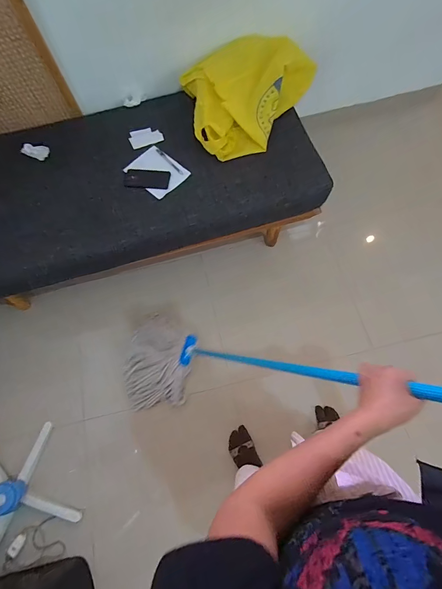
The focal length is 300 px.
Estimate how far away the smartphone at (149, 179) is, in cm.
114.1
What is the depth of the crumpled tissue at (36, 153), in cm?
118.3
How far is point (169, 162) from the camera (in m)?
1.157
